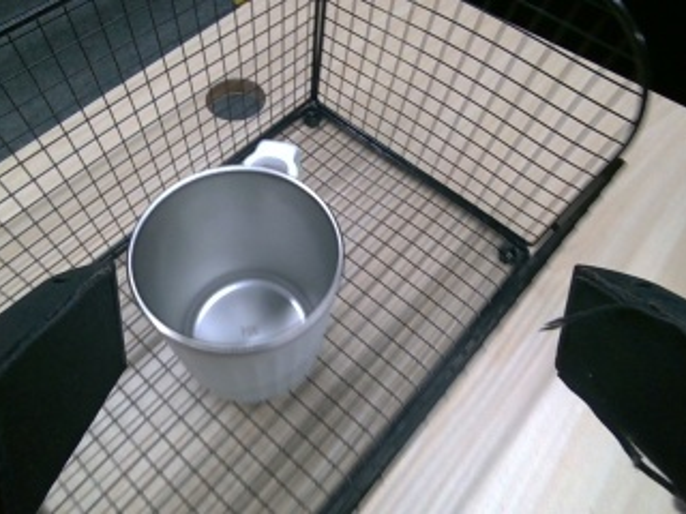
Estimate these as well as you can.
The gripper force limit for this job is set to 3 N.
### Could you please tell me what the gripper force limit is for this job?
3 N

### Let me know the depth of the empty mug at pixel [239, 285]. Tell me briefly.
Somewhere near 11.1 in.

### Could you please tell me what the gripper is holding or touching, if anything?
Nothing, as far as visible

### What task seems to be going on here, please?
Moving a mug into or out of a wire basket

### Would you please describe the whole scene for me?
An empty mug with a metallic interior and a white handle stands inside a black wire basket. The basket rests on a light wood-grain surface with a round hole in it. Two black gripper jaws are spread apart at the left and right edges of the view.

